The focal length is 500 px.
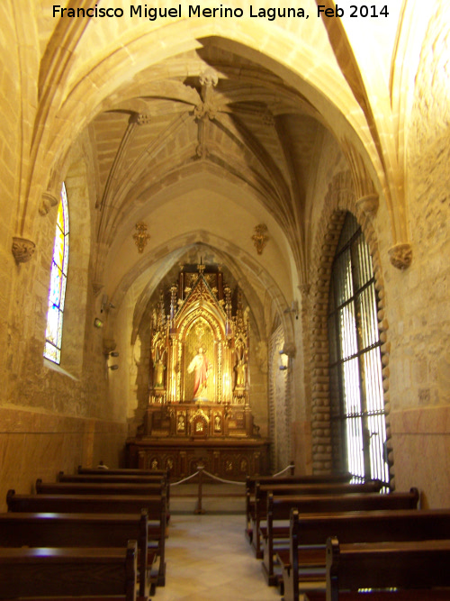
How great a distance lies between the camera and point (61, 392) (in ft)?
27.8

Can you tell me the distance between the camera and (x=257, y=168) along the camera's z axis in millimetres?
11164

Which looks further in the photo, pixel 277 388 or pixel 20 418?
pixel 277 388

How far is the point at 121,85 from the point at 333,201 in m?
4.05

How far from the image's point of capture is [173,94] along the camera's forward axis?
934cm

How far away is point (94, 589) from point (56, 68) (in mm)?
6039

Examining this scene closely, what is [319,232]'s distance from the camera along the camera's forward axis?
10.0 m

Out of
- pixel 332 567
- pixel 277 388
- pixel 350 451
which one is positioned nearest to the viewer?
pixel 332 567

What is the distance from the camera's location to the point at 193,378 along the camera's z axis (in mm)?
16750

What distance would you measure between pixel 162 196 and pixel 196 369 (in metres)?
6.55

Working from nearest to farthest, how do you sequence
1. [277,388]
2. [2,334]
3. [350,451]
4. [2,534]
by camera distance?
[2,534] < [2,334] < [350,451] < [277,388]

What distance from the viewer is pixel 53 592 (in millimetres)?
2533

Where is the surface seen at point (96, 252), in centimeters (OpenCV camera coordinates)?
(-273, -102, 1065)

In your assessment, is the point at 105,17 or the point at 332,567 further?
the point at 105,17

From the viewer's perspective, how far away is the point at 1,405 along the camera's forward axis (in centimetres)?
562

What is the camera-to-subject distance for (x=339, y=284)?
394 inches

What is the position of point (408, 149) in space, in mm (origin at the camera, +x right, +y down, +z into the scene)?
(2239, -1849, 6105)

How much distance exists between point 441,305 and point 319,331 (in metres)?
5.51

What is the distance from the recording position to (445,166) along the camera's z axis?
16.7 ft

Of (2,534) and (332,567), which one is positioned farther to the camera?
(2,534)

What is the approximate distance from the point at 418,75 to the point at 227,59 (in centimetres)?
353

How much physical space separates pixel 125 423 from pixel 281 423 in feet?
16.3

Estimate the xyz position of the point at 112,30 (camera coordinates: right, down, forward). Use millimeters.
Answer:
(-1499, -3584, 6629)
